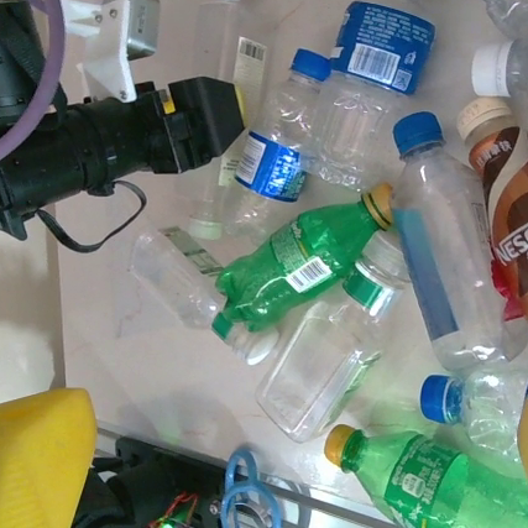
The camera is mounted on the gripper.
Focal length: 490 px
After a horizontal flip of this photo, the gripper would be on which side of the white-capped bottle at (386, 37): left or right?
right
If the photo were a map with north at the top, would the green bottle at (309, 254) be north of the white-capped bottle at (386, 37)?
no
